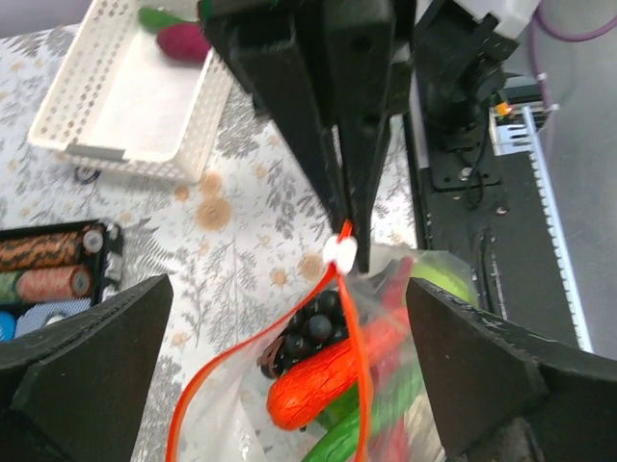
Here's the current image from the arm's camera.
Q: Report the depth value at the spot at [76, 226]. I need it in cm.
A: Estimated at 49.4cm.
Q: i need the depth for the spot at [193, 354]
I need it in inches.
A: About 17.7in from the camera.
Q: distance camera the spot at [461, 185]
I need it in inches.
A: 17.9in, roughly.
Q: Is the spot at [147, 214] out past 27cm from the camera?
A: Yep.
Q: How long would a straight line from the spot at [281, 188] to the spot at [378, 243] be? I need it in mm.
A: Straight line: 135mm.
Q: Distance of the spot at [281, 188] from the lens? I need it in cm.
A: 50.1cm from the camera.
